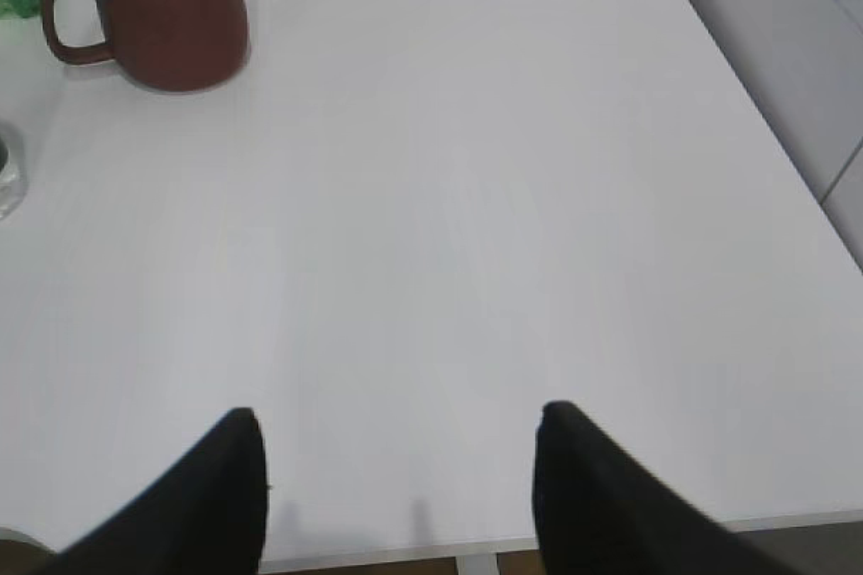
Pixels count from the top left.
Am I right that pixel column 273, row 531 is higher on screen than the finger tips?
no
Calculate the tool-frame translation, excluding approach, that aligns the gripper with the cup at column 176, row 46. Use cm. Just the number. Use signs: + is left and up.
(12.1, 4.8)
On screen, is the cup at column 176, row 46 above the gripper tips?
yes
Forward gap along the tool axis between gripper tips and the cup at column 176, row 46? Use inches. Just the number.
12.6
